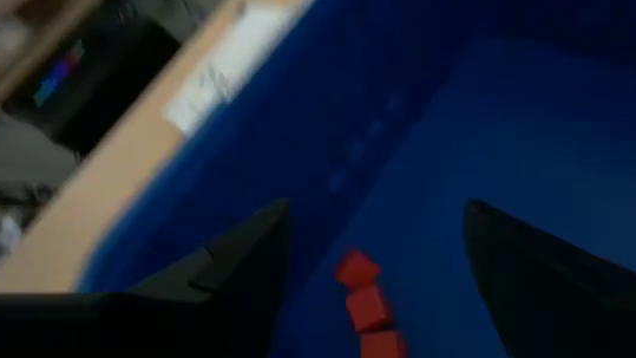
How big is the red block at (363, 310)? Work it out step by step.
Physical size ≈ 3.1 cm
Opposite edges: (351, 315), (385, 303)
Size in the image = √((385 - 351)² + (315 - 303)²) = 36 px
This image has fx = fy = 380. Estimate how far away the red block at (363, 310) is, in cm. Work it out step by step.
Depth = focal length · physical size / size in the image = 380 · 3.1 / 36 = 32.7 cm
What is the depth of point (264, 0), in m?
0.814
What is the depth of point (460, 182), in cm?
36.8
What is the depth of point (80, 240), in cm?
69.3
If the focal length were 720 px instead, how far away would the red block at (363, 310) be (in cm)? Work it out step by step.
Depth = focal length · physical size / size in the image = 720 · 3.1 / 36 = 62.0 cm
